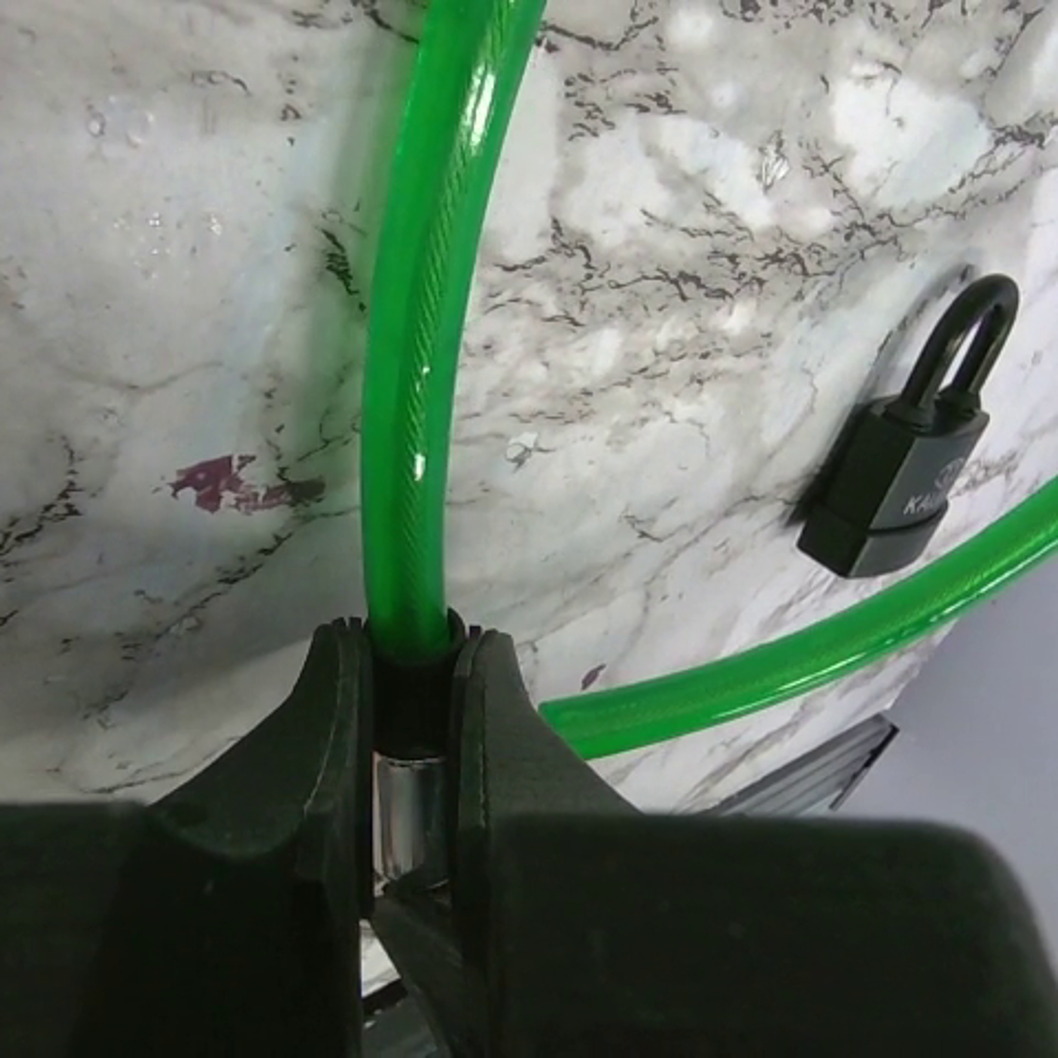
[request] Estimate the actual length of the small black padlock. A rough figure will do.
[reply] About 88 mm
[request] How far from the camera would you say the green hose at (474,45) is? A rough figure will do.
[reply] About 97 mm
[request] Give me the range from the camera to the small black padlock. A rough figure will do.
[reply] About 239 mm
